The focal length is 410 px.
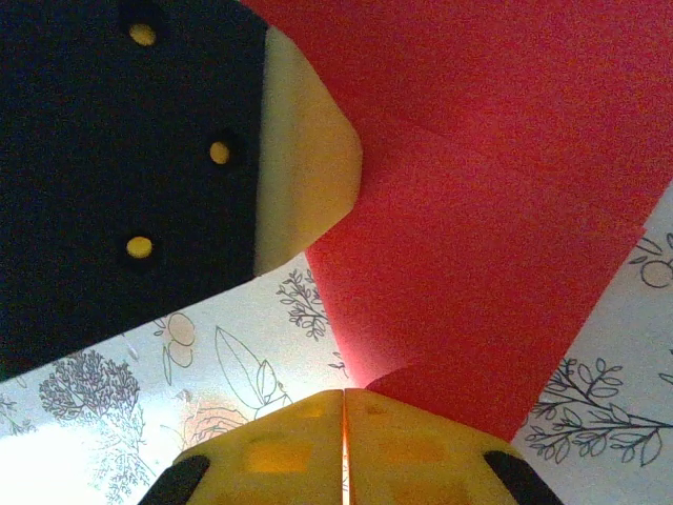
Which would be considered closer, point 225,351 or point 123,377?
point 225,351

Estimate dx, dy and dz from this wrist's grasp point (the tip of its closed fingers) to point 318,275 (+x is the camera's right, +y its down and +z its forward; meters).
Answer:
(-0.006, -0.030, 0.007)

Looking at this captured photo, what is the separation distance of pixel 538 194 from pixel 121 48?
73mm

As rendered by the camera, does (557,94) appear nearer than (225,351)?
Yes

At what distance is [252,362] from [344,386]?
0.028 metres

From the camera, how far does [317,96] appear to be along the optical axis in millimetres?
65

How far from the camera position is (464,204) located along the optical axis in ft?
0.277

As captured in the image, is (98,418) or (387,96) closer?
(387,96)

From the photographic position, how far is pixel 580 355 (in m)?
0.082

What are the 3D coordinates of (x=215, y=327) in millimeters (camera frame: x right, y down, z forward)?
(-36, 22, 119)

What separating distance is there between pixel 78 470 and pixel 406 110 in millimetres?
179

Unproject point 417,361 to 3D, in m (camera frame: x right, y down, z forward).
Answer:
(0.018, 0.025, 0.094)

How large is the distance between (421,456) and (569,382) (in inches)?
1.47

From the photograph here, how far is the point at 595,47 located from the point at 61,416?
7.96 inches

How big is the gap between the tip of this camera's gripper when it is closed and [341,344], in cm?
1.6

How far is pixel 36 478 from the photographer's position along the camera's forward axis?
0.565 feet

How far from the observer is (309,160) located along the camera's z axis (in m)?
0.066

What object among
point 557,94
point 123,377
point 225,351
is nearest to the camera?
point 557,94

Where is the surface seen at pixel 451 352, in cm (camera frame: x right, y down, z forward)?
(2.5, 2.2, 9.0)

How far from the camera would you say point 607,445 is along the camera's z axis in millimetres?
82

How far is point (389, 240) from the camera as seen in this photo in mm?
92

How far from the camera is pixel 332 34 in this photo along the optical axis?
0.300 ft

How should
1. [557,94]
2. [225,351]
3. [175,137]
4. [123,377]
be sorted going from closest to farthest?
1. [175,137]
2. [557,94]
3. [225,351]
4. [123,377]

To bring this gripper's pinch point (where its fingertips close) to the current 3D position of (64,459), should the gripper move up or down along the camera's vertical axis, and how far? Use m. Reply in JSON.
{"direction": "down", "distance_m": 0.047}

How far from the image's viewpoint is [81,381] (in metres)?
0.149

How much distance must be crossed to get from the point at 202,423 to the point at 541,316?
10.3 cm

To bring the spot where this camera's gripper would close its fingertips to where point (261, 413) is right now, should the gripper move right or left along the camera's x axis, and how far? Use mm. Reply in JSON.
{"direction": "left", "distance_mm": 24}
